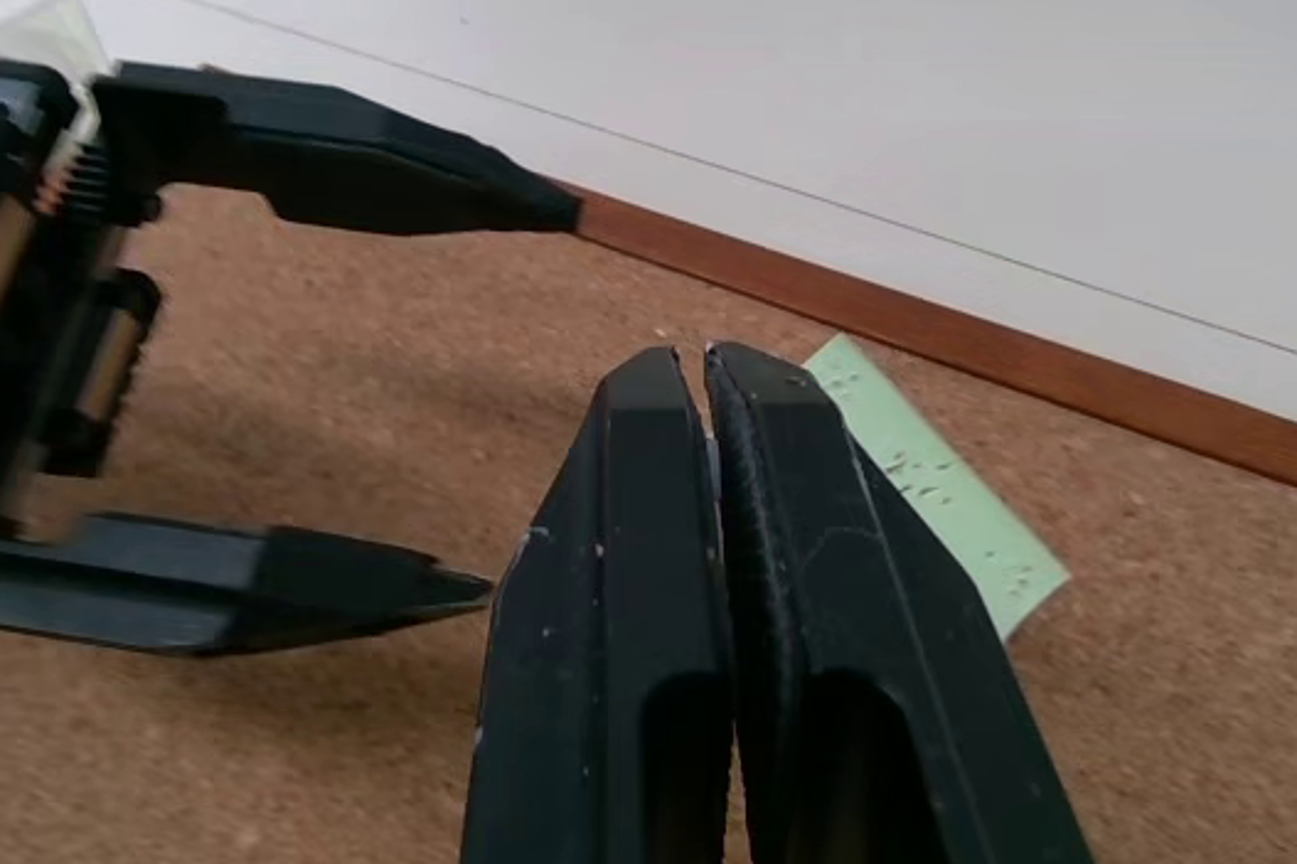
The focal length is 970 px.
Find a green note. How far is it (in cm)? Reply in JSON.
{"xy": [938, 491], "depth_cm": 21.2}
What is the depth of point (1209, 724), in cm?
17.5
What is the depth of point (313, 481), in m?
0.221
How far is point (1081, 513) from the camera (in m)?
0.206
